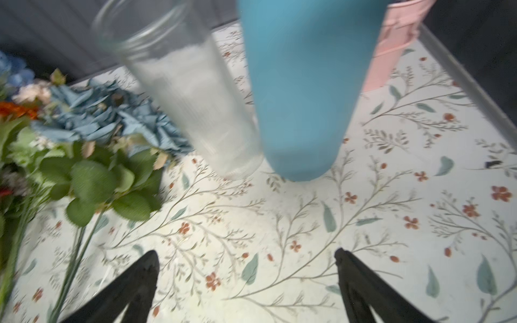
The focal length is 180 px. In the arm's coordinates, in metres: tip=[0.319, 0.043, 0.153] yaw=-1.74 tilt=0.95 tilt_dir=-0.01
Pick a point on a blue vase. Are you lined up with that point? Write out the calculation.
Blue vase: pixel (311, 41)
Going straight down, the gripper lands at: (276, 258)
Offset right in the image ≈ 0.038 m
Offset up in the image ≈ 0.083 m
Image right, in the arm's axes = (cos(yaw), sin(yaw)) = (cos(-1.74), sin(-1.74)) = (-0.168, -0.986)
Image up, in the arm's axes = (-sin(yaw), cos(yaw)) = (0.986, -0.168)
Move = offset right × image right + offset up × image up = 0.038 × (-0.168, -0.986) + 0.083 × (0.986, -0.168) = (0.075, -0.051) m
Goal = tip + move = (0.319, 0.043) + (0.075, -0.051) = (0.394, -0.008) m
Distance to move = √(0.075² + (-0.051)²) = 0.091 m
Lined up (within 0.02 m)? 0.091 ≥ 0.02, so no
